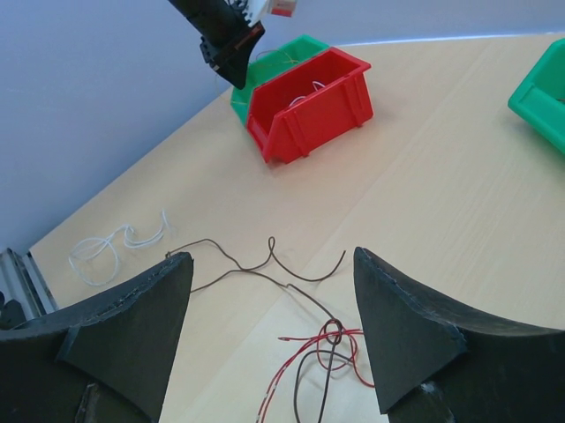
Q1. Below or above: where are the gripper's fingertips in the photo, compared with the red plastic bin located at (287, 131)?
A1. below

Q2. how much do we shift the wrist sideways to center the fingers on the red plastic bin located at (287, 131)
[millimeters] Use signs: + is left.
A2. -11

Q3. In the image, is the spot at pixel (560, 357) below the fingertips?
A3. yes

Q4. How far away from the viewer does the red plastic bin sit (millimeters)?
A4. 457

